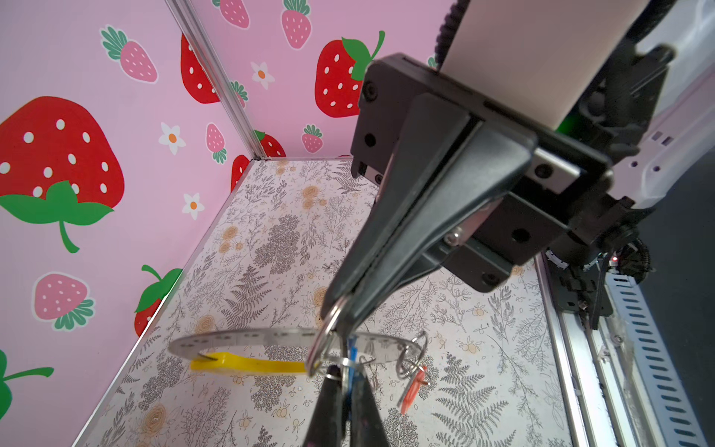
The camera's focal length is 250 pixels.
Query: Measure the sideways offset of the red-tagged key from the jaws.
Result: Right 4.2 inches.
Query: What forward distance along the approach axis separates the fingertips from the red-tagged key?
Result: 6.7 inches.
